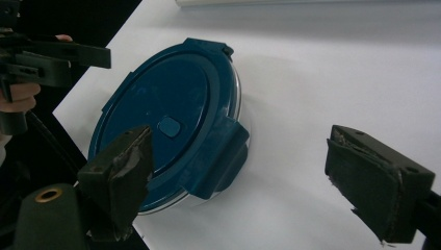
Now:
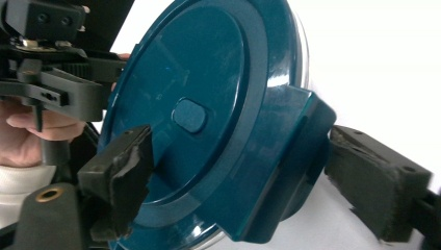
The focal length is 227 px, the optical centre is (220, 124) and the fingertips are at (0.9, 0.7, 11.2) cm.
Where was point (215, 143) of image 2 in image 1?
[183, 145]
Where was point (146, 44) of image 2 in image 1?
[139, 74]
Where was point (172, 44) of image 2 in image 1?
[159, 79]
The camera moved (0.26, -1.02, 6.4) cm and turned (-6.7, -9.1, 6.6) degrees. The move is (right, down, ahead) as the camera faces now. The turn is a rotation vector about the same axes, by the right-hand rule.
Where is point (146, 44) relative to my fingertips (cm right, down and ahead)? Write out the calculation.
In image 1: (139, 74)
Lens distortion: small
Corrected for the turn = (139, 74) rotated by (6.7, 9.1, -6.6) degrees = (169, 56)
Shift in x = 169 - 146 = 23 px
Pixels from centre = 169 - 220 = -51 px
Depth = (focal length × move right - pixels from centre × move ahead) / shift = (227 × 0.26 - (-51) × 6.4) / 23 = (59.02 - (-326.4)) / 23 = 385.42 / 23 = 16.8 cm
Right of the camera = (x - centre x) × depth / focal length = (146 - 220) × 16.8 / 227 = -5.5 cm
Down from the camera = (y - centre y) × depth / focal length = (44 - 124) × 16.8 / 227 = -5.9 cm
From the fingertips = (right, down, depth) - fingertips = (-5.5, -5.9, 16.8) - (0.9, 0.7, 11.2) = (-6.4, -6.6, 5.6) cm
Between the fingers? no
